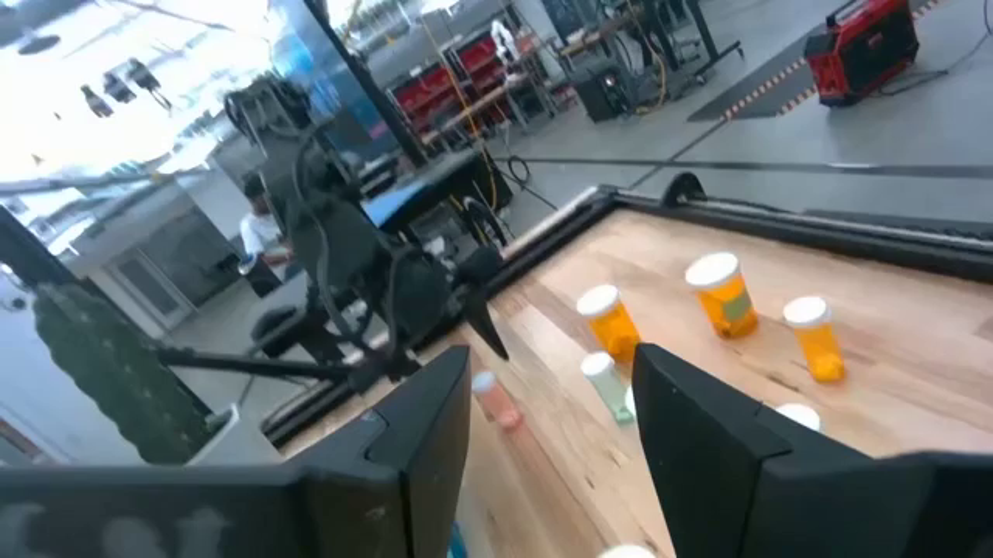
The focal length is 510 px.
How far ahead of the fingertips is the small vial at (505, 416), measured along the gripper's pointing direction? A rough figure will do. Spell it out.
Fourteen inches.
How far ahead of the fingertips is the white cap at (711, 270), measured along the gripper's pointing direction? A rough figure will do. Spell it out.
Thirteen inches.
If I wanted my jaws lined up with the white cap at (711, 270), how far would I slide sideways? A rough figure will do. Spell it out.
Seven inches right.
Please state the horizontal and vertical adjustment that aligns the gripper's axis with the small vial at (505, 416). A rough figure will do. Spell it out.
Zero inches left; ten inches down.
